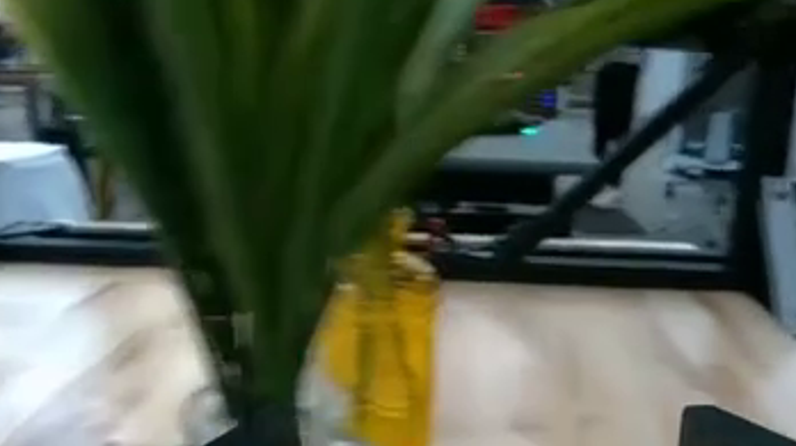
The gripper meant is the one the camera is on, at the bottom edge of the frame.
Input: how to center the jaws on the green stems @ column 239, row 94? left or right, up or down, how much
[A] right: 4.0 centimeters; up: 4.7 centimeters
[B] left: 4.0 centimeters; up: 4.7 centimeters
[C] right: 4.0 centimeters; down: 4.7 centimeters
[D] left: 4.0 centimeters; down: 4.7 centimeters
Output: B
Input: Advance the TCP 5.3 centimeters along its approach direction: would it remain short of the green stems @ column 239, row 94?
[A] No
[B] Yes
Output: A
